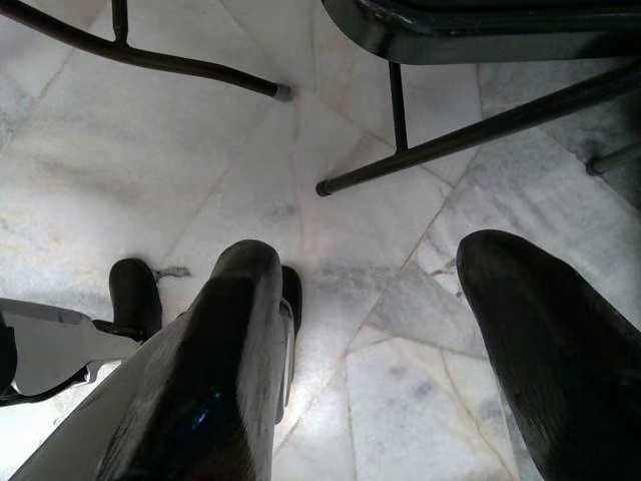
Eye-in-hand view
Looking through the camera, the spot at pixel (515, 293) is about 3.0 in away.
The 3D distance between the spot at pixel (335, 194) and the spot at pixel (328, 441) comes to 15.6 in.
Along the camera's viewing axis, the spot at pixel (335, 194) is 25.5 in out.
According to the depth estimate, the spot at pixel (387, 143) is 25.3 in from the camera.
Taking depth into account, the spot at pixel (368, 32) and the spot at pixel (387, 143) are 17.5 in apart.
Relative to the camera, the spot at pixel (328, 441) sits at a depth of 25.5 in.
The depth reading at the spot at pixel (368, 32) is 8.2 in.
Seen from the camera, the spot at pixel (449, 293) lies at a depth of 25.2 in.
